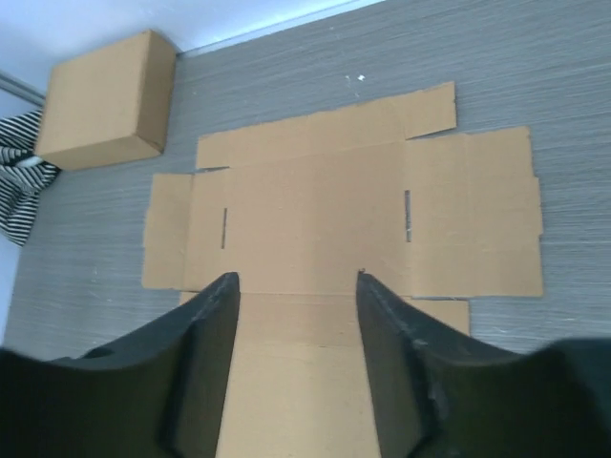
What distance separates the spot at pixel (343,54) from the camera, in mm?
502mm
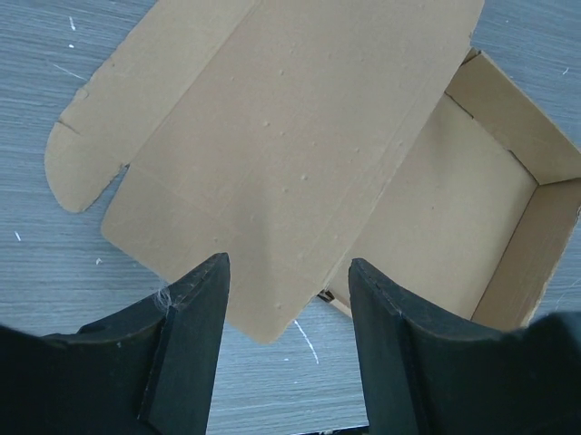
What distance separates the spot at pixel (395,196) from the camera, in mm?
349mm
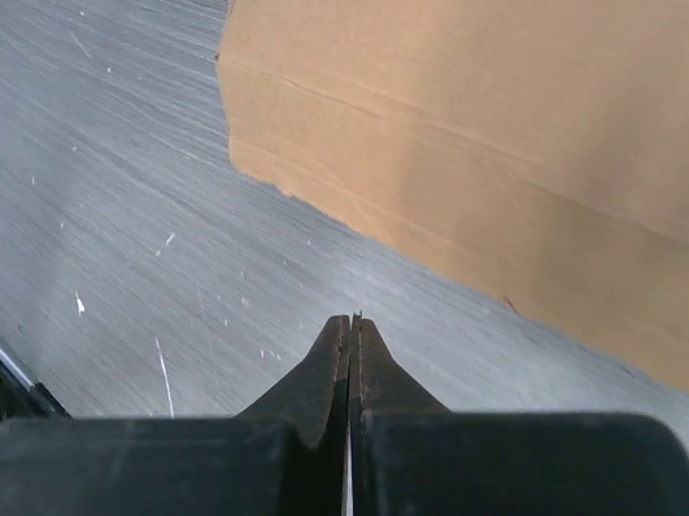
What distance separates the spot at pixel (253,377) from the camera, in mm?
322mm
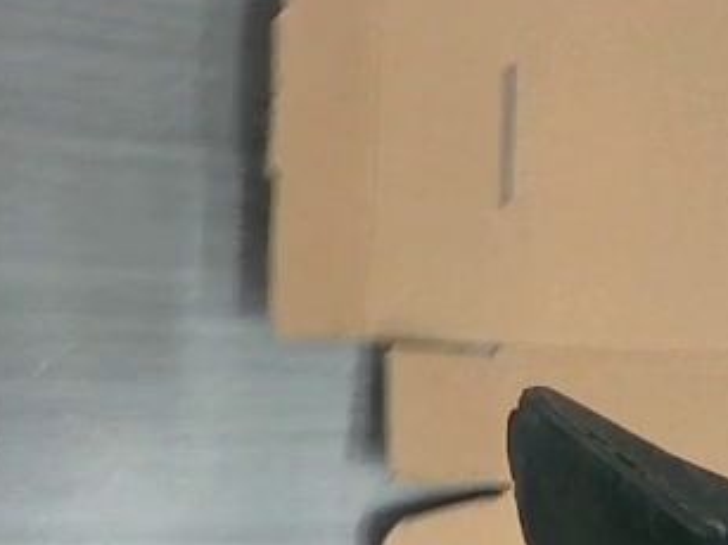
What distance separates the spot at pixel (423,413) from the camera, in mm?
386mm
